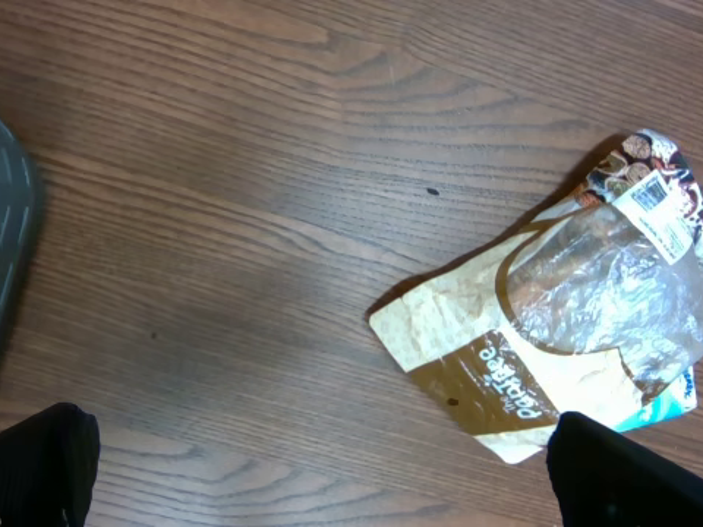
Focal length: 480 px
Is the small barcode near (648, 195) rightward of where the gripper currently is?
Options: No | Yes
Yes
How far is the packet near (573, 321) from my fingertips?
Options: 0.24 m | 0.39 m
0.24 m
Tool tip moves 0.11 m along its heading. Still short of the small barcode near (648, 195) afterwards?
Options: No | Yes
Yes
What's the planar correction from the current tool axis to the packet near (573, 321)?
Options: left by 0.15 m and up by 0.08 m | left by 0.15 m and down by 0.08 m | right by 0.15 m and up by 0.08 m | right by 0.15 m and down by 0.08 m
right by 0.15 m and down by 0.08 m
